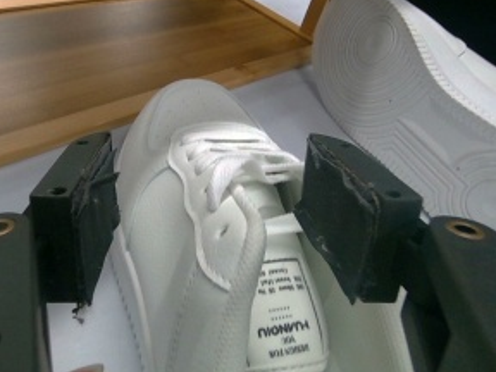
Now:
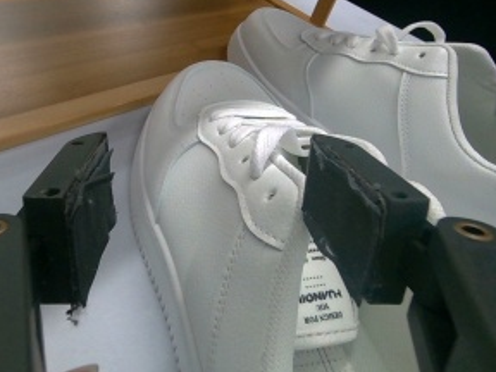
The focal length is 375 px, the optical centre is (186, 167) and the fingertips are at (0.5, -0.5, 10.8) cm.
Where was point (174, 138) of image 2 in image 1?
[146, 162]
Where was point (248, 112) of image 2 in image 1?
[220, 135]
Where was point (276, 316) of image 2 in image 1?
[222, 361]
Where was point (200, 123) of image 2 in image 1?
[171, 147]
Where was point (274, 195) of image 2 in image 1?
[225, 232]
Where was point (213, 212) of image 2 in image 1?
[176, 243]
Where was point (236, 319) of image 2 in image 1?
[187, 360]
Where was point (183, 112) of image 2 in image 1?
[157, 135]
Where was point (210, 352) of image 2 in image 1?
out of view
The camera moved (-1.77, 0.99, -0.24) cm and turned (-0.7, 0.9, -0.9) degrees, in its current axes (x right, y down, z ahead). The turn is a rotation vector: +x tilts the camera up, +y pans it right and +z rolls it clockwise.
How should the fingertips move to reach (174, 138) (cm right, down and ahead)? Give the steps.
Same point in image 1: (146, 162)
Lens distortion: small
Corrected for the turn = (146, 162) rotated by (0.7, -0.9, 0.9) degrees = (140, 157)
Disparity in x = 140 − 174 = -34 px
Pixels from centre = 140 − 186 = -46 px
Depth = (focal length × move right − pixels from centre × move ahead) ÷ disparity = (375 × (-1.77) − (-46) × (-0.24)) ÷ (-34) = (-663.75 − 11.04) ÷ (-34) = -674.79 ÷ (-34) = 19.8 cm
Right of the camera = (x − centre x) × depth ÷ focal length = (174 − 186) × 19.8 ÷ 375 = -0.6 cm
Down from the camera = (y − centre y) × depth ÷ focal length = (138 − 167) × 19.8 ÷ 375 = -1.5 cm
Offset = (right, down, depth) − fingertips = (-0.6, -1.5, 19.8) − (0.5, -0.5, 10.8) = (-1.1, -1.0, 9.0) cm
Between the fingers? no
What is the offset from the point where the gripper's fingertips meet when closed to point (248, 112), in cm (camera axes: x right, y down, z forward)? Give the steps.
Same point in image 1: (220, 135)
Lens distortion: small
Corrected for the turn = (220, 135) rotated by (0.7, -0.9, 0.9) degrees = (215, 131)
Disparity in x = 215 − 248 = -33 px
Pixels from centre = 215 − 186 = 29 px
Depth = (focal length × move right − pixels from centre × move ahead) ÷ disparity = (375 × (-1.77) − 29 × (-0.24)) ÷ (-33) = (-663.75 − (-6.96)) ÷ (-33) = -656.79 ÷ (-33) = 19.9 cm
Right of the camera = (x − centre x) × depth ÷ focal length = (248 − 186) × 19.9 ÷ 375 = 3.3 cm
Down from the camera = (y − centre y) × depth ÷ focal length = (112 − 167) × 19.9 ÷ 375 = -2.9 cm
Offset = (right, down, depth) − fingertips = (3.3, -2.9, 19.9) − (0.5, -0.5, 10.8) = (2.8, -2.4, 9.1) cm
Between the fingers? no
